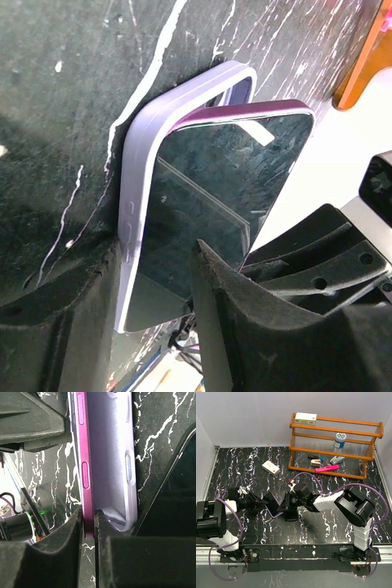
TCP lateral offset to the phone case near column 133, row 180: left 6 millimetres
